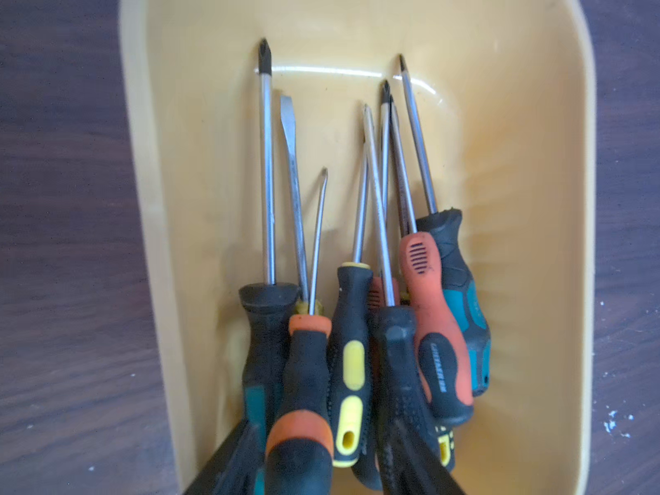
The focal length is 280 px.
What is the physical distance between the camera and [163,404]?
129mm

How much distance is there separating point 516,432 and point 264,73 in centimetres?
21.5

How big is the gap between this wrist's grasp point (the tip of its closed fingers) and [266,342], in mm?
40

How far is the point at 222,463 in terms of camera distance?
0.068 m

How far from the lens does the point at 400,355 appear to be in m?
0.112

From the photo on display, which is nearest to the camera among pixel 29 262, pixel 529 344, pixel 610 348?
pixel 29 262

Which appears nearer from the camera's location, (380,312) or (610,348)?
(380,312)

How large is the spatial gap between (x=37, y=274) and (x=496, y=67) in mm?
231

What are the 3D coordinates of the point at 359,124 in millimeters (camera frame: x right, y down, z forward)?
(16, -62, 157)

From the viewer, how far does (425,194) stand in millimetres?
156

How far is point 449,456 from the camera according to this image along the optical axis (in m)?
0.133

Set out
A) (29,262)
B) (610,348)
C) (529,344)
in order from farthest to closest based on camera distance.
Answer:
(610,348), (529,344), (29,262)

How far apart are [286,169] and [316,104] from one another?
3.6 cm

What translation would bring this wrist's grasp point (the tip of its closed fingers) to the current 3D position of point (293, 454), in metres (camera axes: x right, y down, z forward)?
(-0.009, 0.007, -0.005)

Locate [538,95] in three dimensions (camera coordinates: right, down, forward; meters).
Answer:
(0.096, -0.065, 0.137)

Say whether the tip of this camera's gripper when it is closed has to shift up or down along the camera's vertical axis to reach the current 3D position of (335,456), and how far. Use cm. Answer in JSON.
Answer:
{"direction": "down", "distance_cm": 2.3}

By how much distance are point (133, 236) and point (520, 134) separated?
0.634 feet

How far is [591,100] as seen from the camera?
124 millimetres

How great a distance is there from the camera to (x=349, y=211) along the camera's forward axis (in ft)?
0.513

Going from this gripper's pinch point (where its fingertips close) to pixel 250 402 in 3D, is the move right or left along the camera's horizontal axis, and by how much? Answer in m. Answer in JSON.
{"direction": "left", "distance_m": 0.031}

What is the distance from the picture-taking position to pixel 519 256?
15.4 cm

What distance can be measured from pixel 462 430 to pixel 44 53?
0.281 meters

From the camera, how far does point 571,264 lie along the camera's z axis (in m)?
0.133

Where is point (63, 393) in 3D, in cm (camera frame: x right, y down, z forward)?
(-12.1, 6.2, 11.7)

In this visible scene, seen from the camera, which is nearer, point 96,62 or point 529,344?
point 96,62

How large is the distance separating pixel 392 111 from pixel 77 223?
0.161 meters

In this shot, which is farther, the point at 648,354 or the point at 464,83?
the point at 648,354
